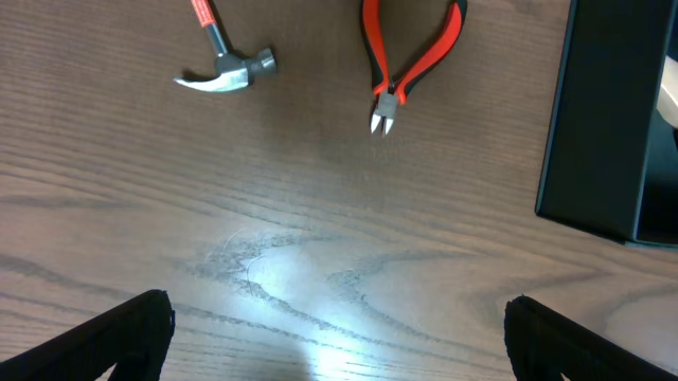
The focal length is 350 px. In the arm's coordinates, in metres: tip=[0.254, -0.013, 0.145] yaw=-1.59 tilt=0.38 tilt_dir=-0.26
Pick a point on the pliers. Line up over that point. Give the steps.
Pliers: at (392, 90)
Where the gripper would land: (320, 217)
Error right in the picture ≈ 0.048 m
Error up in the picture ≈ 0.091 m
Picture right, in the arm's axes = (cos(yaw), sin(yaw)) = (cos(-1.59), sin(-1.59)) = (-0.019, -1.000)
Picture up, in the arm's axes = (-sin(yaw), cos(yaw)) = (1.000, -0.019)
Move = error right × picture right + error up × picture up = 0.048 × (-0.019, -1.000) + 0.091 × (1.000, -0.019) = (0.090, -0.050) m
New position = tip + move = (0.254, -0.013) + (0.090, -0.050) = (0.344, -0.063) m
Length of the move = √(0.090² + (-0.050)²) = 0.103 m
Lined up already (within 0.02 m)? 0.103 ≥ 0.02, so no
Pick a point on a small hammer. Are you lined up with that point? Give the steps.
Small hammer: at (238, 70)
Where the gripper would land: (320, 217)
Error right in the picture ≈ -0.054 m
Error up in the picture ≈ 0.100 m
Picture right, in the arm's axes = (cos(yaw), sin(yaw)) = (cos(-1.59), sin(-1.59)) = (-0.019, -1.000)
Picture up, in the arm's axes = (-sin(yaw), cos(yaw)) = (1.000, -0.019)
Move = error right × picture right + error up × picture up = -0.054 × (-0.019, -1.000) + 0.100 × (1.000, -0.019) = (0.101, 0.052) m
New position = tip + move = (0.254, -0.013) + (0.101, 0.052) = (0.355, 0.039) m
Length of the move = √(0.101² + 0.052²) = 0.114 m
Lined up (within 0.02 m)? 0.114 ≥ 0.02, so no
